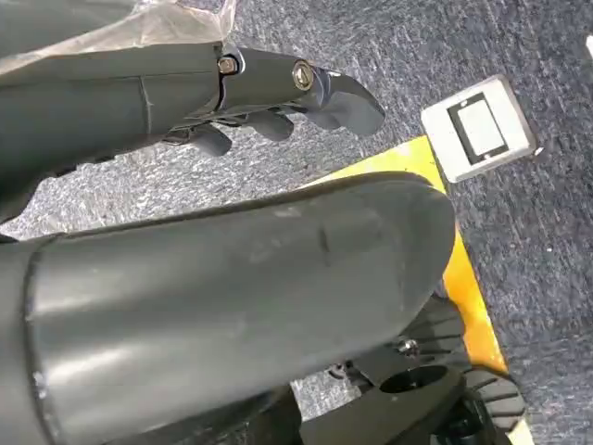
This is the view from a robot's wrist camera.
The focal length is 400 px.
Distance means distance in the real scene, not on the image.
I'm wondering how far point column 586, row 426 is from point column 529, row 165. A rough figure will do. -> 33 centimeters
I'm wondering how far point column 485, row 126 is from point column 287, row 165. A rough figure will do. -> 26 centimeters
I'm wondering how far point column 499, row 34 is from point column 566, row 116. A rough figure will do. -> 12 centimeters
